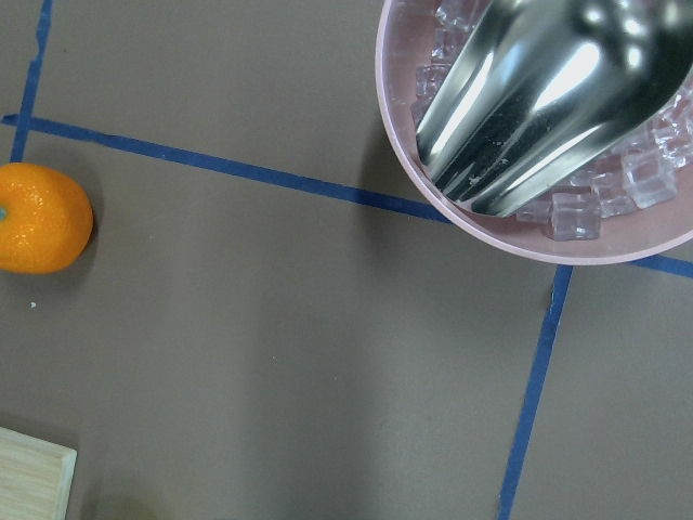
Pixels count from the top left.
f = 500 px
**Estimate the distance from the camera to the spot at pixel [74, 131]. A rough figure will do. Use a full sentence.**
The camera sees the spot at pixel [74, 131] at a depth of 37 cm.

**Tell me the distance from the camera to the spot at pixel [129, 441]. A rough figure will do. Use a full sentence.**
The estimated depth of the spot at pixel [129, 441] from the camera is 37 cm.

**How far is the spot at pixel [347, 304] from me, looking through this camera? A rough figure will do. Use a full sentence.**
The picture puts the spot at pixel [347, 304] at a depth of 35 cm.

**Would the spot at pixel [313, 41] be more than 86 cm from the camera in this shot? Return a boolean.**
False

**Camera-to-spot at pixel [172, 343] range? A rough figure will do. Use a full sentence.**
The depth of the spot at pixel [172, 343] is 37 cm.

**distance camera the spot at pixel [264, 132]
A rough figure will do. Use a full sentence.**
The distance between the lens and the spot at pixel [264, 132] is 35 cm.

